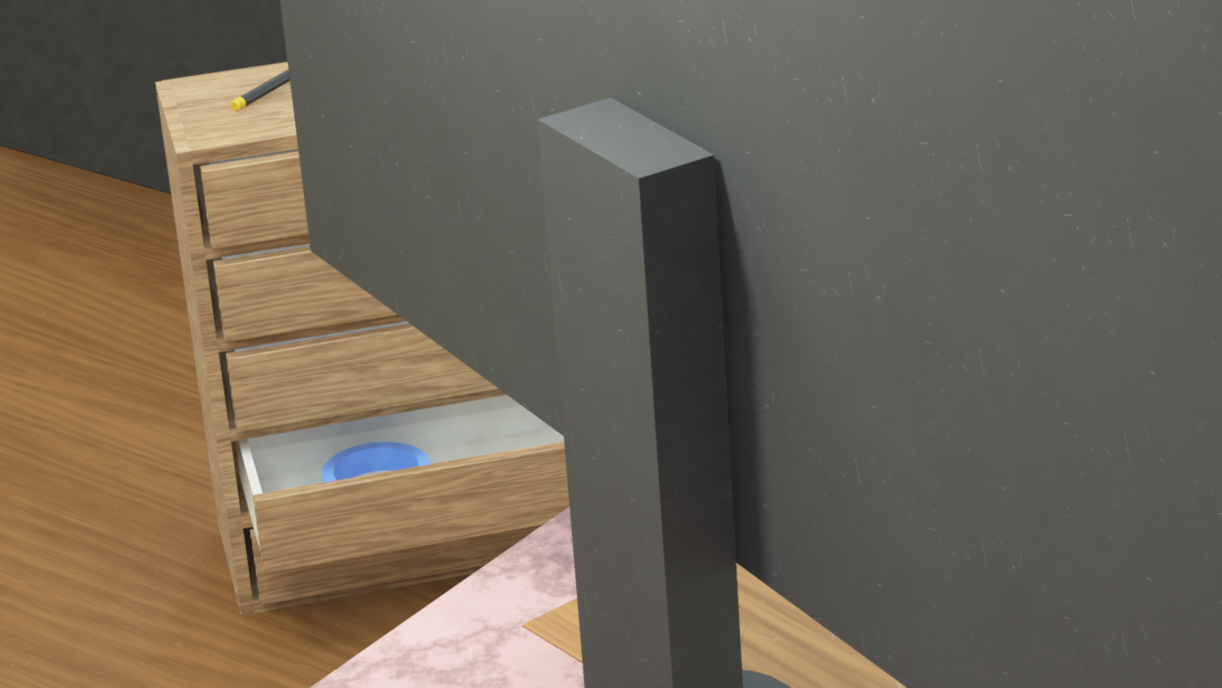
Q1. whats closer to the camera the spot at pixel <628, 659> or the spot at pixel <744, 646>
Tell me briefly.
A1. Going with the spot at pixel <628, 659>.

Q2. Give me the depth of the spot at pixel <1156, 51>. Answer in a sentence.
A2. It's 68.1 cm away.

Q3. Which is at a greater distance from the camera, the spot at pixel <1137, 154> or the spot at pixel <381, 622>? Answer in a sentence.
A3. The spot at pixel <381, 622> is further.

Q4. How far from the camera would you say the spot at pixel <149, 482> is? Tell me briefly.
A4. 300.4 cm.

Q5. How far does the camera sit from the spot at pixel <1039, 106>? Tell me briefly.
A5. 72.4 cm.

